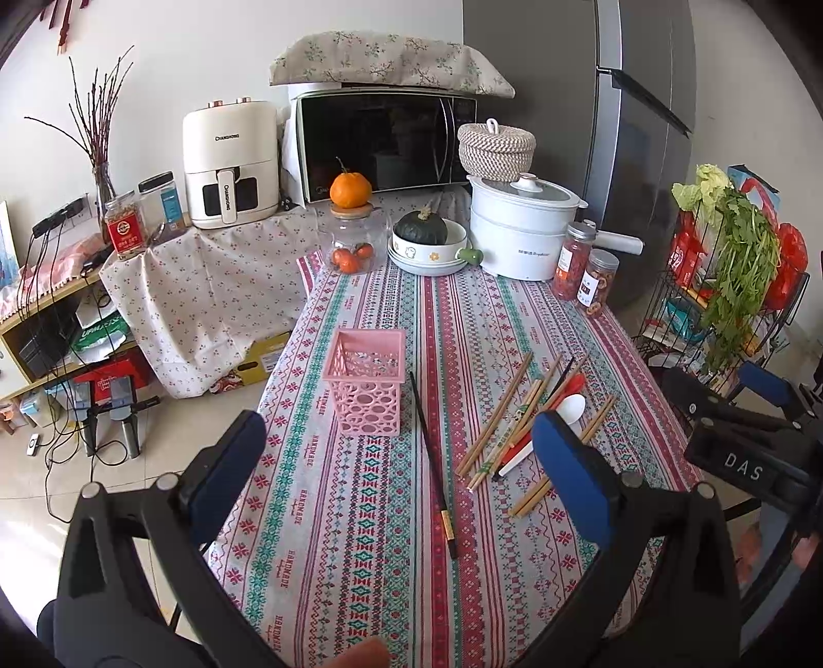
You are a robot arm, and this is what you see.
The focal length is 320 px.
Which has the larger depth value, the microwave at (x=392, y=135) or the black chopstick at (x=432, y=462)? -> the microwave
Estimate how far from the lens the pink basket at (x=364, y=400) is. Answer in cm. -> 30.5 centimeters
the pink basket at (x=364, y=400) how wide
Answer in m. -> 0.070 meters
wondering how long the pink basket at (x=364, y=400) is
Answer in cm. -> 11.7 centimeters
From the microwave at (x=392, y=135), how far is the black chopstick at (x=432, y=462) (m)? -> 0.657 meters
